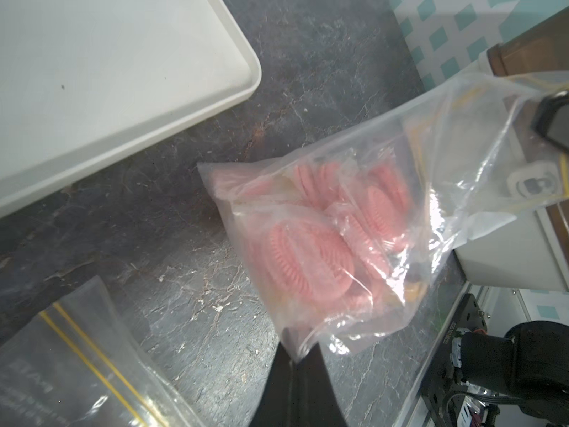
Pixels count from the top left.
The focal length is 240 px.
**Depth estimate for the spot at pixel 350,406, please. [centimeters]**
approx. 23.8 cm

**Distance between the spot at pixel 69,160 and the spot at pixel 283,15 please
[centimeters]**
approx. 27.7 cm

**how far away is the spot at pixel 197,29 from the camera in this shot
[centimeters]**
approx. 22.3 cm

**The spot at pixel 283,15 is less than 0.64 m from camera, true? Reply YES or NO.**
YES

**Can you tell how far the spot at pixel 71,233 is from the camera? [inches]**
approx. 6.2 in

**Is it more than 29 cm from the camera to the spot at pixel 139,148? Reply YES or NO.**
NO

